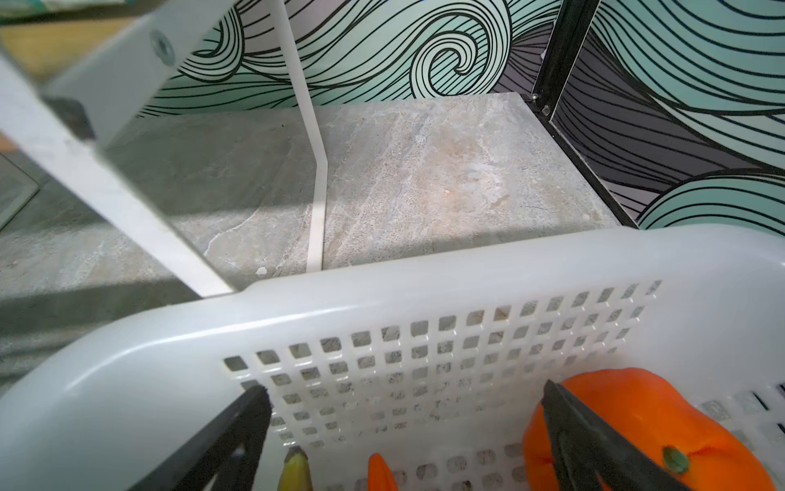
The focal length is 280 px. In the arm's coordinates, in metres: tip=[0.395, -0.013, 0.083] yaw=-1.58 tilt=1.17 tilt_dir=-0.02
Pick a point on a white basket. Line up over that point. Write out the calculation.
White basket: at (382, 306)
Where the gripper would land: (397, 425)
Error right in the image ≈ -0.006 m
Error up in the image ≈ 0.020 m
Image right, in the arm's axes = (cos(yaw), sin(yaw)) = (cos(-1.58), sin(-1.58)) = (-0.009, -1.000)
Image up, in the arm's axes = (-sin(yaw), cos(yaw)) = (1.000, -0.009)
Move = error right × image right + error up × image up = -0.006 × (-0.009, -1.000) + 0.020 × (1.000, -0.009) = (0.020, 0.006) m
Target = tip + move = (0.395, -0.013) + (0.020, 0.006) = (0.415, -0.007) m
Distance to move = √(0.020² + 0.006²) = 0.021 m
Lined up already (within 0.02 m)? 0.021 ≥ 0.02, so no
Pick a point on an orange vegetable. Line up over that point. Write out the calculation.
Orange vegetable: at (637, 408)
Where the gripper would land: (397, 425)
Error right in the image ≈ 0.083 m
Error up in the image ≈ -0.003 m
Image right, in the arm's axes = (cos(yaw), sin(yaw)) = (cos(-1.58), sin(-1.58)) = (-0.009, -1.000)
Image up, in the arm's axes = (-sin(yaw), cos(yaw)) = (1.000, -0.009)
Move = error right × image right + error up × image up = 0.083 × (-0.009, -1.000) + (-0.003) × (1.000, -0.009) = (-0.004, -0.083) m
Target = tip + move = (0.395, -0.013) + (-0.004, -0.083) = (0.391, -0.096) m
Distance to move = √((-0.004)² + (-0.083)²) = 0.083 m
Lined up already (within 0.02 m)? 0.083 ≥ 0.02, so no
